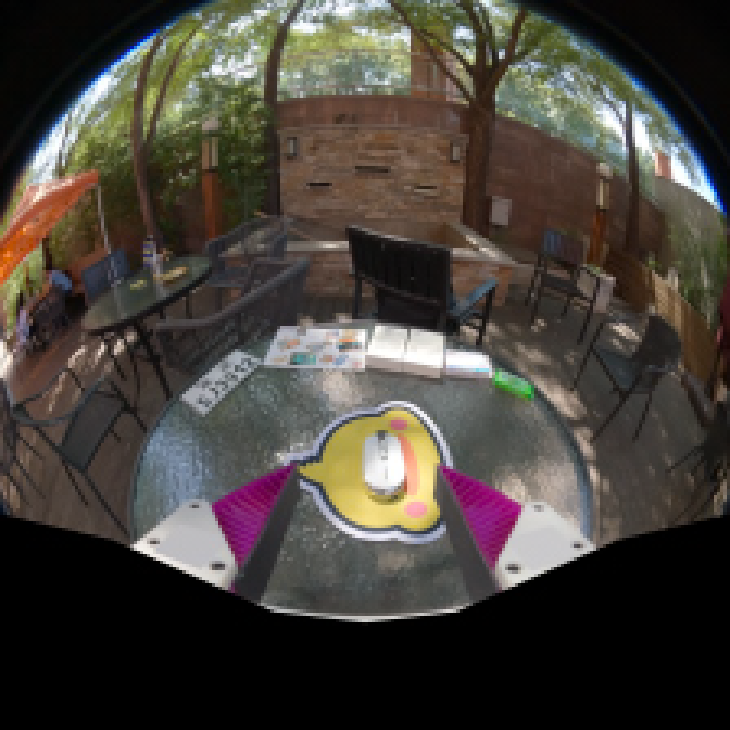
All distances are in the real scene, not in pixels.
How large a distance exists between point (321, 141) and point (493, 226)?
2.887 m

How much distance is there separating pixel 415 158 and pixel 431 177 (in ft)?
1.200

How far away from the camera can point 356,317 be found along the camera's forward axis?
55.14 inches

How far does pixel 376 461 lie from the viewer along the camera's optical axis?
37.0 centimetres

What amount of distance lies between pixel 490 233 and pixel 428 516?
4.594 m

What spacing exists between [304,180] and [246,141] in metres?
1.122

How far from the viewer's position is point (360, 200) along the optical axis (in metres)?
3.529

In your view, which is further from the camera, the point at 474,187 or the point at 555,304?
the point at 474,187

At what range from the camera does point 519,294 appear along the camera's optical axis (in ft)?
9.028

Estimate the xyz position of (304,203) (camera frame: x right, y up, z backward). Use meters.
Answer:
(-0.872, 2.302, -3.568)

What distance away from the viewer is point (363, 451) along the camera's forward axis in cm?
40.9

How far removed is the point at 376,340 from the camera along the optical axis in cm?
59.3

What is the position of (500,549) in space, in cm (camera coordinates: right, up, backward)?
(4.7, -6.4, -7.4)

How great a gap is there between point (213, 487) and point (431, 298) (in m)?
0.928

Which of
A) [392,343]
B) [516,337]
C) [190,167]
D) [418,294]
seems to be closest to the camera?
[392,343]

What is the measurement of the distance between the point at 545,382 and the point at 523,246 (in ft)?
11.087

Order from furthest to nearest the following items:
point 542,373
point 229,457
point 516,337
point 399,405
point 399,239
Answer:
point 516,337 > point 542,373 > point 399,239 > point 399,405 > point 229,457

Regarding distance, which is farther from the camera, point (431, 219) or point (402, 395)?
point (431, 219)

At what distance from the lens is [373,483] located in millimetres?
342

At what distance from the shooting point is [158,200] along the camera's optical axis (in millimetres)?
2840

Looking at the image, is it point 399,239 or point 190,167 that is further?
point 190,167

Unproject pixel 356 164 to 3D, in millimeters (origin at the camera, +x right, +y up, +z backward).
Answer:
(-118, 2728, -3200)

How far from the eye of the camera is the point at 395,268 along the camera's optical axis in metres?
1.043
